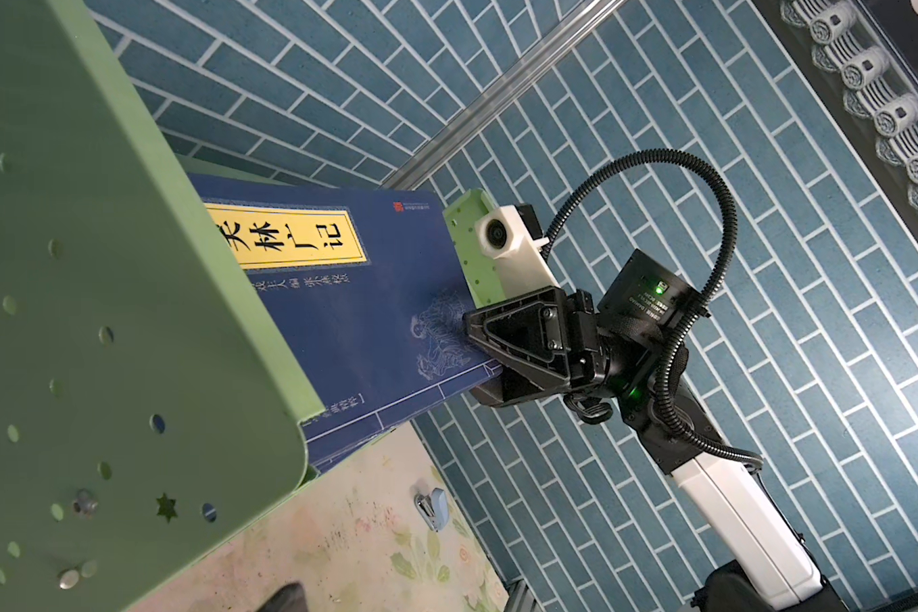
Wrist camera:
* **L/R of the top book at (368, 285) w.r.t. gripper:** left
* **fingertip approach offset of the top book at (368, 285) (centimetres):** 18.9
